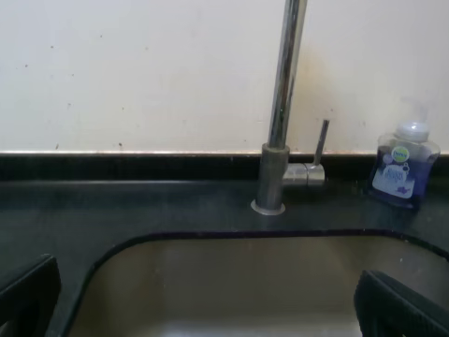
If you subtract the horizontal image position of the faucet seen at (283, 103) from that of the soap bottle seen at (398, 168), measured from the left edge, is the result positive?
Answer:
yes
Counting sideways only, which of the faucet seen at (283, 103) or the soap bottle seen at (398, 168) sits farther from the left side of the frame?
Answer:
the soap bottle
Suppose you tipped the photo onto its side so its top edge faced right. Which of the soap bottle seen at (398, 168) or the faucet seen at (283, 103) would sit nearer the left edge?
Answer:
the soap bottle
